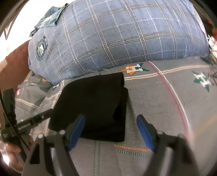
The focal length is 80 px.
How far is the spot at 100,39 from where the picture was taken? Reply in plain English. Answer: About 301mm.
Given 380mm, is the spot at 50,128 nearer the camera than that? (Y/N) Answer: Y
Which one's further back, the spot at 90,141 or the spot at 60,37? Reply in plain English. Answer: The spot at 60,37 is further away.
